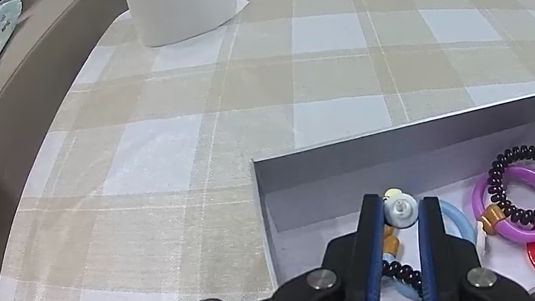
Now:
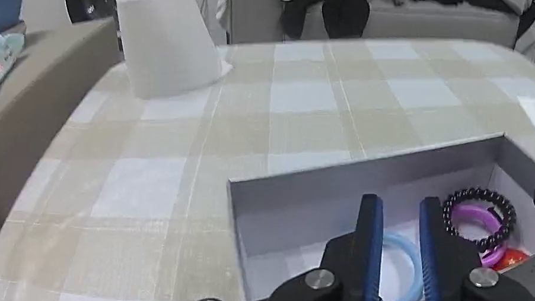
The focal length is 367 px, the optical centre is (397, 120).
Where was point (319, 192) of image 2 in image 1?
[359, 161]
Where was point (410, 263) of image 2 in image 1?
[457, 232]
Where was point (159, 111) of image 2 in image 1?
[170, 61]
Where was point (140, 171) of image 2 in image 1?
[152, 135]
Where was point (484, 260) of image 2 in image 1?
out of view
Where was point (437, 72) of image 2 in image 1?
[472, 1]
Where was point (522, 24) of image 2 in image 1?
out of view
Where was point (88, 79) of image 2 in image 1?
[93, 33]
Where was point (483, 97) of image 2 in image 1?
[522, 31]
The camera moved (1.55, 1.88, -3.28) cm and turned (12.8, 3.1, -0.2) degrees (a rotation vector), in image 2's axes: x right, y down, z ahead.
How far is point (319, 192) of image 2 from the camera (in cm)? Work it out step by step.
In image 1: (359, 161)
Lens distortion: small
Corrected for the turn = (359, 161) rotated by (-12.8, -3.1, 0.2) degrees = (336, 248)
Disparity in y = 248 - 192 = 56 px
Pixels from centre = 248 - 120 = 128 px
Depth = (focal length * move down - pixels from centre * move ahead) / disparity = (367 * 1.88 - 128 * (-3.28)) / 56 = (689.96 - (-419.84)) / 56 = 1109.8 / 56 = 19.8 cm
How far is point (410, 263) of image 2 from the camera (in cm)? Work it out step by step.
In image 1: (457, 232)
Lens distortion: too large to triangulate
Estimated depth ~ 21.6 cm
